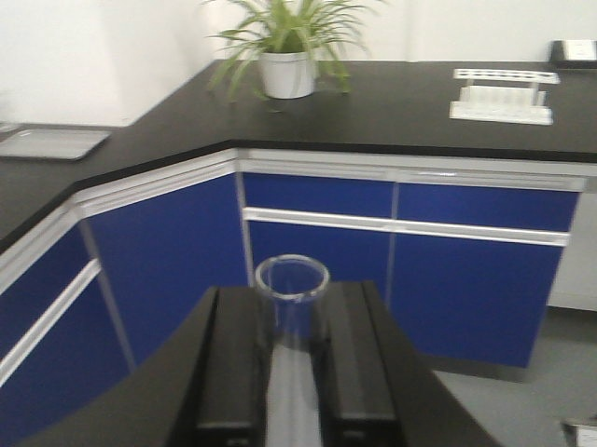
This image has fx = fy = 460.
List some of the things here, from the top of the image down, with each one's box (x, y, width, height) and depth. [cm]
- green potted plant: [208, 0, 159, 100]; 122.4 cm
- white dish rack: [450, 69, 110, 56]; 109.1 cm
- blue kitchen cabinet: [243, 173, 151, 45]; 112.4 cm
- blue kitchen cabinet: [90, 175, 157, 188]; 111.9 cm
- blue kitchen cabinet: [397, 183, 181, 49]; 105.7 cm
- blue kitchen cabinet: [250, 222, 141, 74]; 120.9 cm
- blue kitchen cabinet: [0, 227, 90, 132]; 83.6 cm
- blue kitchen cabinet: [391, 234, 171, 133]; 120.9 cm
- blue kitchen cabinet: [0, 279, 128, 167]; 100.2 cm

